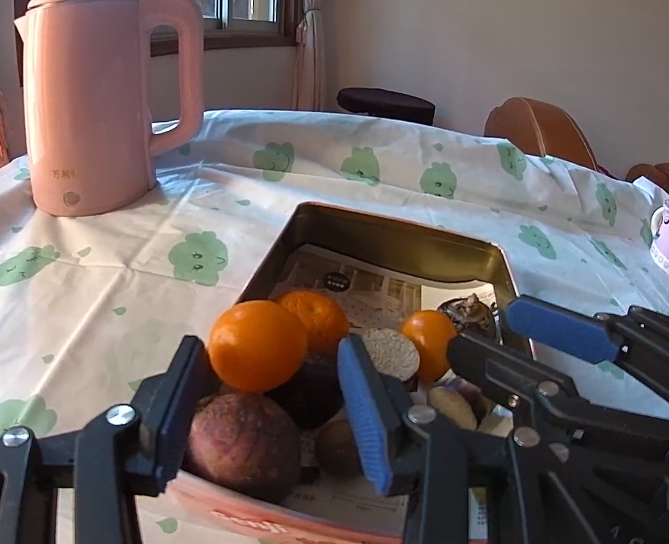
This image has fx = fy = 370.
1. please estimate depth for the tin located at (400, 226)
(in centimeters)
24.9 cm
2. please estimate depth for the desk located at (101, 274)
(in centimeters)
21.9 cm
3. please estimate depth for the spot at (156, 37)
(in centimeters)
102.6 cm
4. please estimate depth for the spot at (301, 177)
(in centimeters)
36.9 cm
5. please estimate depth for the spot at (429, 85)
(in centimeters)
219.4 cm
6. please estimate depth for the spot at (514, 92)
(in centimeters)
203.3 cm
